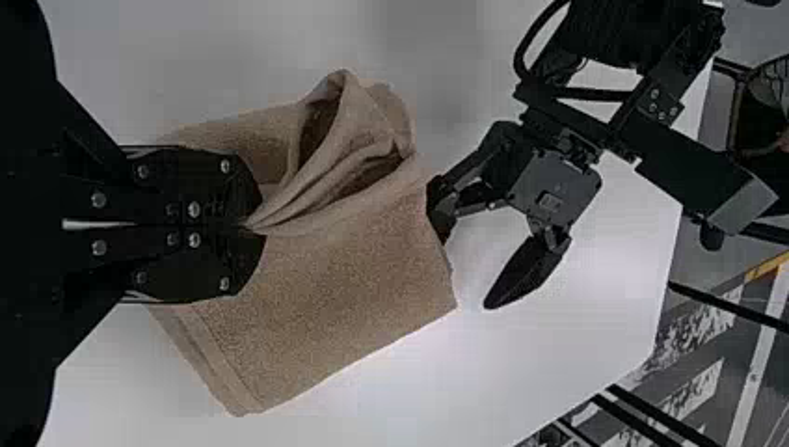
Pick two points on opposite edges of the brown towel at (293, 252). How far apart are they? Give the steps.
True size ≈ 18.6 cm
Opposite edges: (243, 116), (337, 370)
Size in pixels = √((337 − 243)² + (370 − 116)²) = 271 px
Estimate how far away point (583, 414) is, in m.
2.362
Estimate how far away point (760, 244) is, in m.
3.305
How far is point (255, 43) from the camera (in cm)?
25.8
